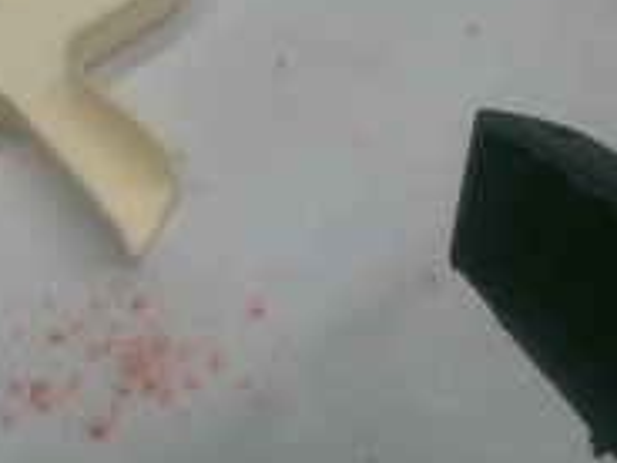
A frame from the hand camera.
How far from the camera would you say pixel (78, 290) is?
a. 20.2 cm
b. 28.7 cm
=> a.
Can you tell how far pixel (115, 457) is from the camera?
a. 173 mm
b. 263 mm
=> a.
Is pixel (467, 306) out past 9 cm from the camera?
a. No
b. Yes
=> b.
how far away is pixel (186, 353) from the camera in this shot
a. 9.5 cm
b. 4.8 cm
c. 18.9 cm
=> c.
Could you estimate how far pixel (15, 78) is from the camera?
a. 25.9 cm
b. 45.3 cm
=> a.
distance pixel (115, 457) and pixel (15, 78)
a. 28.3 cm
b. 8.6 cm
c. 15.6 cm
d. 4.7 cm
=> c.
